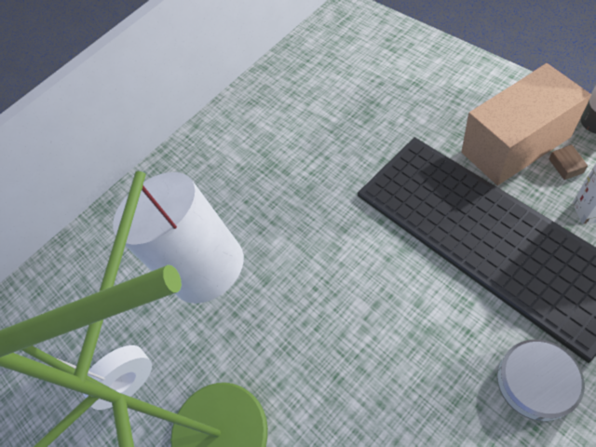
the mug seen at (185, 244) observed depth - 48 centimetres.
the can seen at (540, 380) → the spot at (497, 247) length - 17 centimetres.
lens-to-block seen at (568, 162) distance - 68 centimetres.
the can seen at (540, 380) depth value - 54 centimetres.
